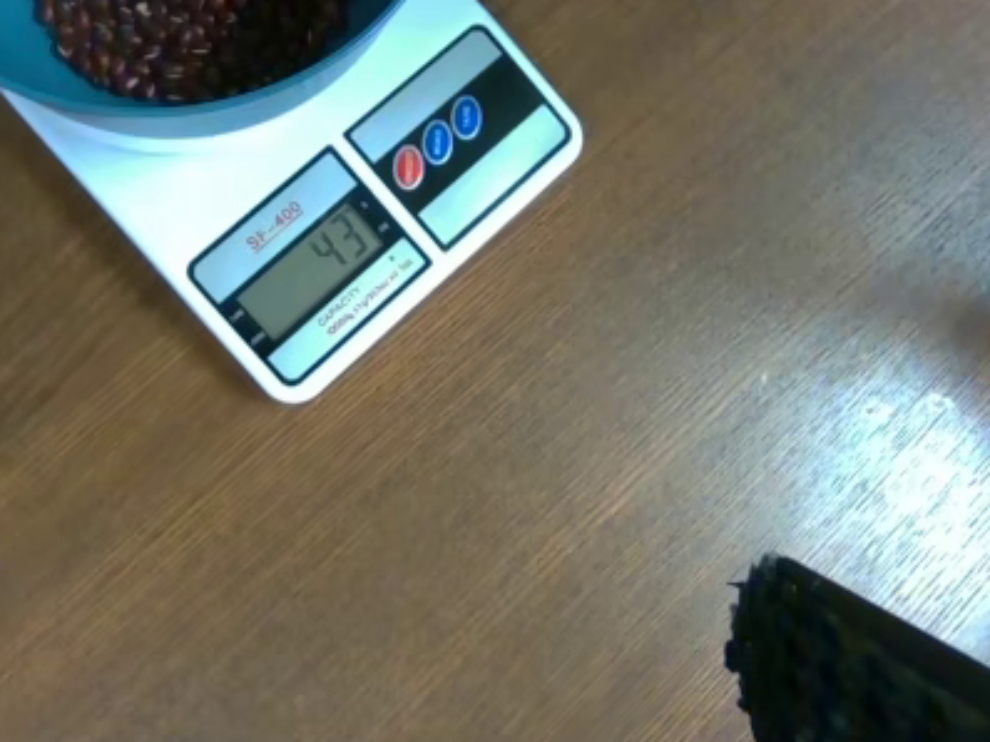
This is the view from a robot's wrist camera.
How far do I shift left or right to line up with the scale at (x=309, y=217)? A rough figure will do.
left by 2 cm
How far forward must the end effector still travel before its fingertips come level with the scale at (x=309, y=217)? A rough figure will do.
20 cm
